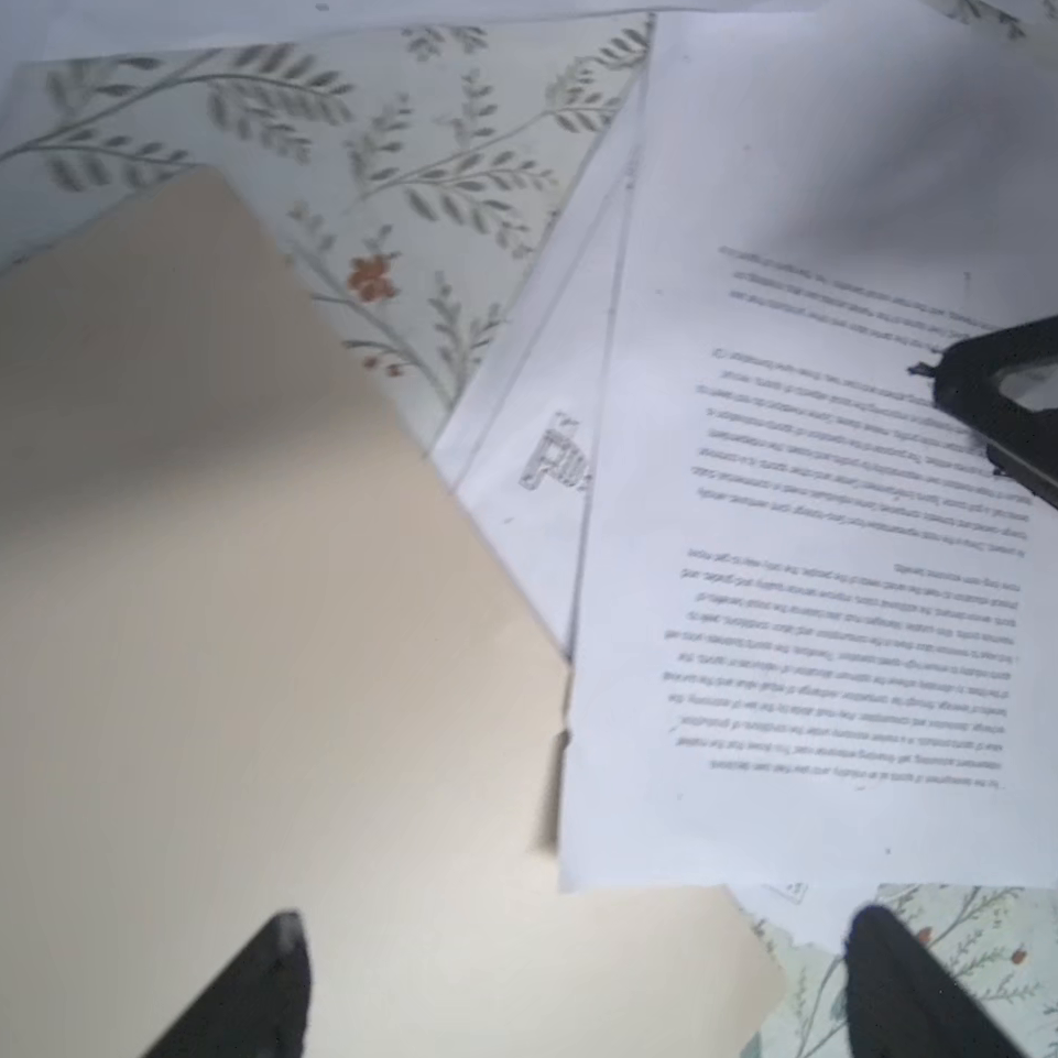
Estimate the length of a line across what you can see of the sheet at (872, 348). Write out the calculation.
True span ≈ 29.8 cm
Edges: (795, 882), (922, 8)
Span in the image = √((922 − 795)² + (882 − 8)²) = 883 px
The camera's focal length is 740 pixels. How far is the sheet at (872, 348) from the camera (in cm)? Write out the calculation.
Depth = focal length × true span ÷ span in the image = 740 × 29.8 ÷ 883 = 25.0 cm
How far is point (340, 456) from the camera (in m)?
0.212
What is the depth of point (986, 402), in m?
0.183
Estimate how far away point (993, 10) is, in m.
0.281
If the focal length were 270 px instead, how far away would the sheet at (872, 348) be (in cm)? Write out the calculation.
Depth = focal length × true span ÷ span in the image = 270 × 29.8 ÷ 883 = 9.1 cm
